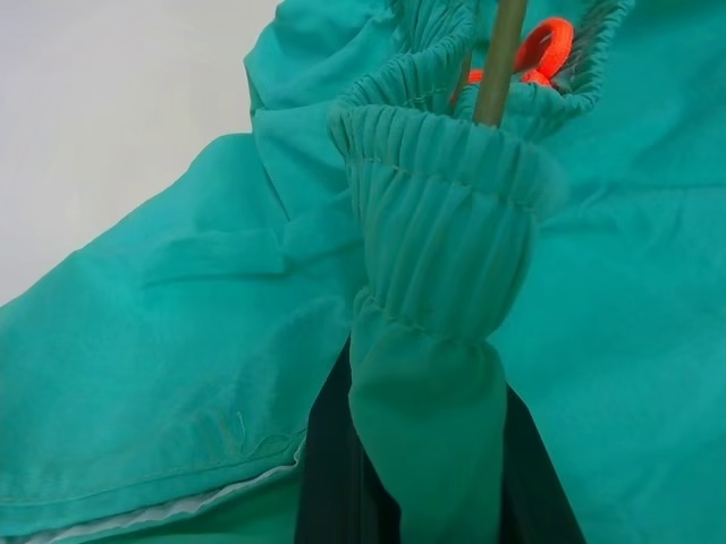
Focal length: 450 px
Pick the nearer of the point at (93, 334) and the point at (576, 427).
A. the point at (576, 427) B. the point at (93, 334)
A.
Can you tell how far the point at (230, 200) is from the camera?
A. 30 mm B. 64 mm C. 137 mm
C.
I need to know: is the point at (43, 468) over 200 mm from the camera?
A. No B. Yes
A.
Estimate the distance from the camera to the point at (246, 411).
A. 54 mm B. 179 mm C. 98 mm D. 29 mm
C.
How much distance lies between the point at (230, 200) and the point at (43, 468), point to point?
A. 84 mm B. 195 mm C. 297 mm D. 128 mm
A.
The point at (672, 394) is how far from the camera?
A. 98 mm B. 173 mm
A.
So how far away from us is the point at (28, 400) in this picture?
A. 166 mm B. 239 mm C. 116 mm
C.
